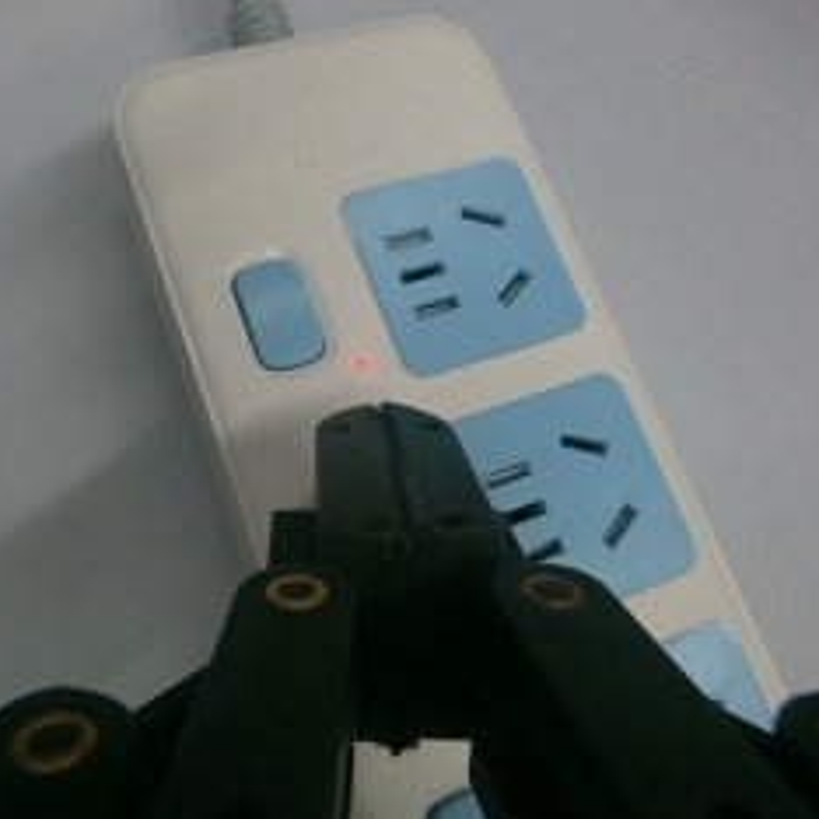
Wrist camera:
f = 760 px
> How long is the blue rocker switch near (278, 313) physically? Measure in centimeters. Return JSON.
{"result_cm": 1.8}
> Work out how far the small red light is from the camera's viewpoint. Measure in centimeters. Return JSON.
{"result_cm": 11.9}
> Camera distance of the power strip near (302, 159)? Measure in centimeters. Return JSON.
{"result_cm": 12.8}
